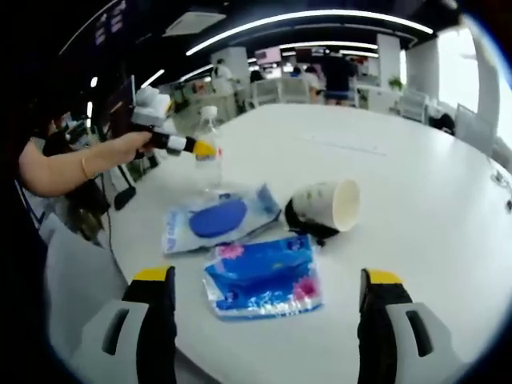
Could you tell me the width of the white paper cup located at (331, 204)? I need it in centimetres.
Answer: about 5.3 cm
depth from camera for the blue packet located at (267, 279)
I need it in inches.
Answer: about 7.0 in
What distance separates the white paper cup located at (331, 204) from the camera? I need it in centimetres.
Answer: about 18.5 cm
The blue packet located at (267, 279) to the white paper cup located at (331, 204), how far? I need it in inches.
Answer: about 4.5 in
